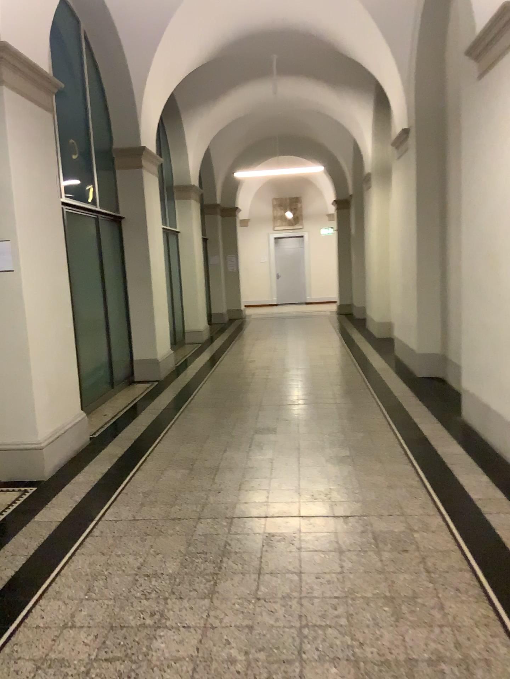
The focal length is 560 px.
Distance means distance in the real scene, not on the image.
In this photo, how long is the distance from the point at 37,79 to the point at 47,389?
92.2 inches

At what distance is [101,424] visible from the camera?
490 cm

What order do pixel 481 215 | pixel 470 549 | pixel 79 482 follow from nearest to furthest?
pixel 470 549
pixel 79 482
pixel 481 215

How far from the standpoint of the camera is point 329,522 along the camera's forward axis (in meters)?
3.20

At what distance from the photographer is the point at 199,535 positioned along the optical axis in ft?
10.3

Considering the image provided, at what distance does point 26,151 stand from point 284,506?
3.04m

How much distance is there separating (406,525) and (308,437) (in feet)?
5.44

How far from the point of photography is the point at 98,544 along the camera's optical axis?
3.10 meters

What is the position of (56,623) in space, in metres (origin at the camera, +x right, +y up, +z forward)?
(-0.85, -1.25, 2.41)

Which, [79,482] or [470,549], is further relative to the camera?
[79,482]

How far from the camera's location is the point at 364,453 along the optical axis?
4.27 meters

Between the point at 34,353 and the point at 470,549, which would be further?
the point at 34,353

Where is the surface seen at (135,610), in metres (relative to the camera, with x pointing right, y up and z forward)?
(-0.52, -1.23, 2.49)

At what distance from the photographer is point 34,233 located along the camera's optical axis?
4.14 metres

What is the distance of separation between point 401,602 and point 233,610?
72 centimetres

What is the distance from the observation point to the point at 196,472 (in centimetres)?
409

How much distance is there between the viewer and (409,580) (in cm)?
260

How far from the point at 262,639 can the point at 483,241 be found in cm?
327

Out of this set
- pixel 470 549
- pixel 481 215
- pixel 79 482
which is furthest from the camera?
pixel 481 215

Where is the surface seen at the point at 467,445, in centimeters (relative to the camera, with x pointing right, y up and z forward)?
(162, -86, 427)

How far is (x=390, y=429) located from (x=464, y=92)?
9.77ft

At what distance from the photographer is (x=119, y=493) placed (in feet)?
12.4
